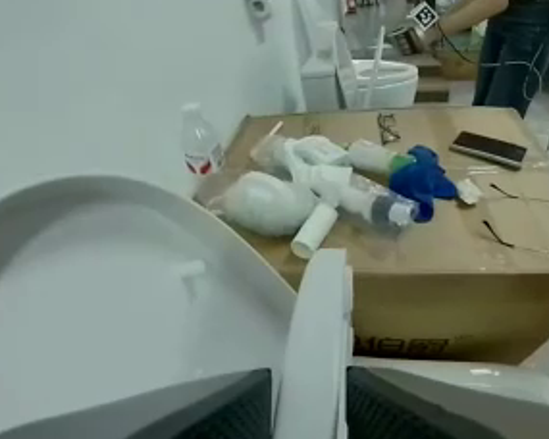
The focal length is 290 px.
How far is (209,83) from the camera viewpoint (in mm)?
714

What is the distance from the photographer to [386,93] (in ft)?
4.895

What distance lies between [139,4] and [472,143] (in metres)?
0.756

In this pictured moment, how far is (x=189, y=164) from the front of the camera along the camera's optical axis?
0.509 meters

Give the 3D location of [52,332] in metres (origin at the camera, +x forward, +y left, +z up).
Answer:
(0.149, 0.136, -0.066)

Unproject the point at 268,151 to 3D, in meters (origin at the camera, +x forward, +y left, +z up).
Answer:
(0.670, 0.015, 0.160)

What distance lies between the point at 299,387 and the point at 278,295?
23.9 centimetres

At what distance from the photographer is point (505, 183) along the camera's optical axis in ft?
1.497

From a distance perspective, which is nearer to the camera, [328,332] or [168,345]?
[328,332]

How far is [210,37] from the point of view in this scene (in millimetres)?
705

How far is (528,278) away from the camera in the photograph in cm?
32.2

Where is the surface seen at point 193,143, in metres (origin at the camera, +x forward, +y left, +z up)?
(0.481, 0.138, 0.129)

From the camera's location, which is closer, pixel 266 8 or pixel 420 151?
pixel 420 151

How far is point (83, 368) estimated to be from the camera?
0.159 metres

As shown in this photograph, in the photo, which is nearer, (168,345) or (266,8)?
(168,345)

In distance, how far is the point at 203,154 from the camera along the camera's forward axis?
491 millimetres

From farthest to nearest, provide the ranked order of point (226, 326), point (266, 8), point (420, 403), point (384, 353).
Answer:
point (266, 8), point (384, 353), point (226, 326), point (420, 403)

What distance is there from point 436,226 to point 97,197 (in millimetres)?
463

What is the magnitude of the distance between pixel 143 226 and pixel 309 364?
0.175 meters

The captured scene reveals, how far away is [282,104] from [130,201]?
113.8 cm

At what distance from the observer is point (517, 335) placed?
0.419 metres

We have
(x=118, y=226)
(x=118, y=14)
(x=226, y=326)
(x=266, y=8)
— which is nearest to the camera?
(x=118, y=226)

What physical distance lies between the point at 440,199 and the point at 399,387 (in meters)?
0.491
